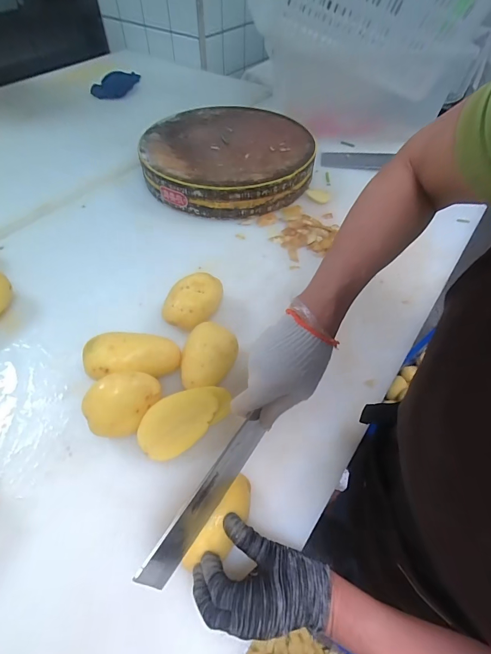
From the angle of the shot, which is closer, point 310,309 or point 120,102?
point 310,309

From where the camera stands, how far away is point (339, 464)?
0.453 m

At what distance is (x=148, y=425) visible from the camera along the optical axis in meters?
0.440

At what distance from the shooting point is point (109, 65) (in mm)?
1188

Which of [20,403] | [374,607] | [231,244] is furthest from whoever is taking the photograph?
[231,244]

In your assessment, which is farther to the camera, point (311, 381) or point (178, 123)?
point (178, 123)

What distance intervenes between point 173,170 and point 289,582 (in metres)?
0.799

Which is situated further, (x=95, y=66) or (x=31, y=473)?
(x=95, y=66)

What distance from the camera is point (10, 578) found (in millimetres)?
374

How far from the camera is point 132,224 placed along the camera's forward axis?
0.825 m

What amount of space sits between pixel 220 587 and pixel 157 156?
849 millimetres

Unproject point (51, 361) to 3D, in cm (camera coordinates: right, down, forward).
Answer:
(-31.8, 5.7, 56.0)

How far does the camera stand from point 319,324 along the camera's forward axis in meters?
0.343

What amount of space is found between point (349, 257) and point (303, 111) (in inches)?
37.39

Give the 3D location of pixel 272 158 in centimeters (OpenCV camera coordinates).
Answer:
(6.6, -41.6, 84.1)

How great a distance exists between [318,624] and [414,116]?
4.506ft

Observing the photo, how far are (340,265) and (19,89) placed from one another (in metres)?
1.279

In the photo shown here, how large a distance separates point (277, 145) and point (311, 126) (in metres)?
0.365

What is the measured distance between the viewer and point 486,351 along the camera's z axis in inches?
9.04

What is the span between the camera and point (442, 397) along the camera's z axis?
0.267 metres

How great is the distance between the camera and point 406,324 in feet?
1.986

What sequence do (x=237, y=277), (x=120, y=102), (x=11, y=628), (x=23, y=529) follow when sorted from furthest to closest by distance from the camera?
(x=120, y=102)
(x=237, y=277)
(x=23, y=529)
(x=11, y=628)

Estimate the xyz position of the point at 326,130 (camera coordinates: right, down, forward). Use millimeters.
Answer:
(276, -668, 1158)
